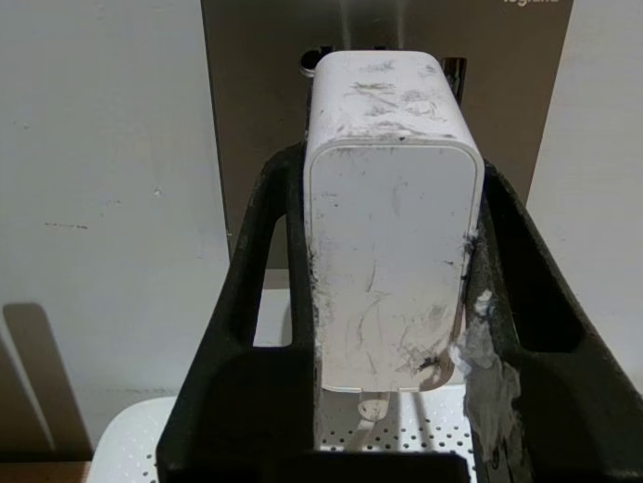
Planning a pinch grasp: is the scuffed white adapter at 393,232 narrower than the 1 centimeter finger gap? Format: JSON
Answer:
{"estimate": false}
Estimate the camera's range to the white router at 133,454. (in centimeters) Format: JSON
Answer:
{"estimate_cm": 21.7}
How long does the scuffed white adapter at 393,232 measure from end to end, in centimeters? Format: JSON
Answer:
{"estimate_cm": 7.3}
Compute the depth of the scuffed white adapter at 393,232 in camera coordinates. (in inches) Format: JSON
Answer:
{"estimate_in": 4.4}
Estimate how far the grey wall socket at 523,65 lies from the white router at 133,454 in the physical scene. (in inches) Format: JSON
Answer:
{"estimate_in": 7.4}
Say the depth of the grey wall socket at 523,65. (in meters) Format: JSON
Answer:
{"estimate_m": 0.152}
